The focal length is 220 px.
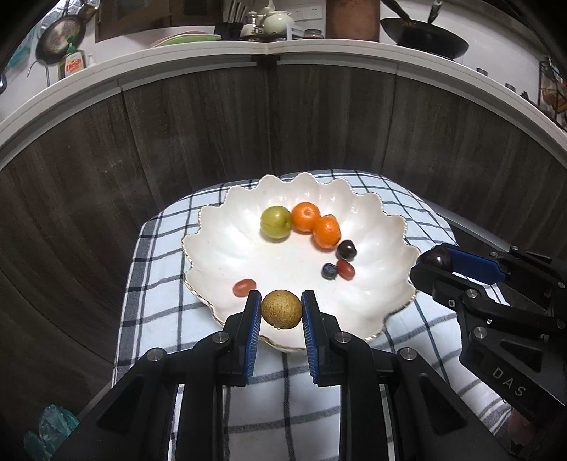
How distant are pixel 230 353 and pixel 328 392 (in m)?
0.165

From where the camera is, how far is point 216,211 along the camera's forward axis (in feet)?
0.992

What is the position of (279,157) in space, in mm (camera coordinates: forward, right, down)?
(718, -2, -292)

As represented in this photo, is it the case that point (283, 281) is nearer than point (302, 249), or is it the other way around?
point (283, 281)

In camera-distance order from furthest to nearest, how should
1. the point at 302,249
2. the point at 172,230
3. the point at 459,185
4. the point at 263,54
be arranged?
the point at 263,54 → the point at 459,185 → the point at 172,230 → the point at 302,249

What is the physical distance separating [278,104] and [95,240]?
62.2cm

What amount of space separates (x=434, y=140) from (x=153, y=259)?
0.646m

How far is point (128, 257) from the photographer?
42.4 centimetres

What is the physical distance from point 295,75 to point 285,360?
663 millimetres

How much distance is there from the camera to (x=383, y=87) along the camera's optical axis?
38.6 centimetres

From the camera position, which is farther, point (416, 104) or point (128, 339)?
point (416, 104)

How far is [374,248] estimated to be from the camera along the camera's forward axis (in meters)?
0.293

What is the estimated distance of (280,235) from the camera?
31.3cm

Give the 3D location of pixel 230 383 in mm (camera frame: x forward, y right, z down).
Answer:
(65, -18, 51)

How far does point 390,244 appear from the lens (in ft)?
0.888

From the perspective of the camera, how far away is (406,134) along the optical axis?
42.9 centimetres

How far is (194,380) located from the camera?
0.055 meters

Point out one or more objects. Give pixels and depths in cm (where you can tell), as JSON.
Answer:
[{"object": "checked cloth", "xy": [152, 270], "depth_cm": 29.1}, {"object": "red grape tomato", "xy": [243, 286]}, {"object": "blueberry", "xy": [330, 270], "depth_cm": 26.9}, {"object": "dark plum", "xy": [346, 249], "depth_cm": 28.6}, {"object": "small brown speckled fruit", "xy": [282, 309], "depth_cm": 10.8}, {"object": "scalloped white bowl", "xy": [213, 227], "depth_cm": 29.3}]
